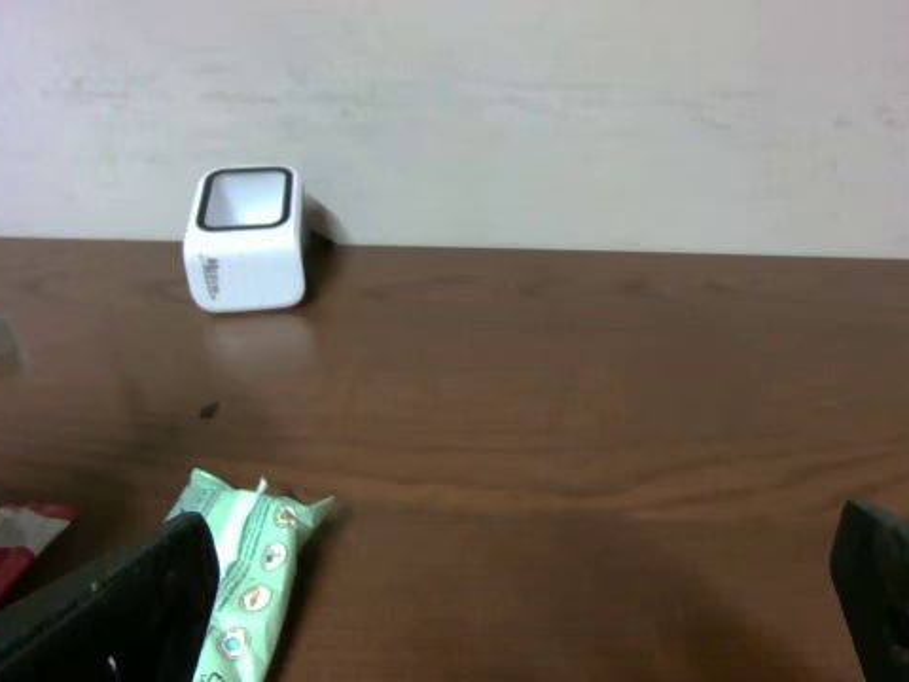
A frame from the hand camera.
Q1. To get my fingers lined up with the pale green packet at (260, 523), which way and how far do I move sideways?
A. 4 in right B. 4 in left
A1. B

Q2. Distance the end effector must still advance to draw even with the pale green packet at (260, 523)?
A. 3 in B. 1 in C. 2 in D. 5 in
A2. D

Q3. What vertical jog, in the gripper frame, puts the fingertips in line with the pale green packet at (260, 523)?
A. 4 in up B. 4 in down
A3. B

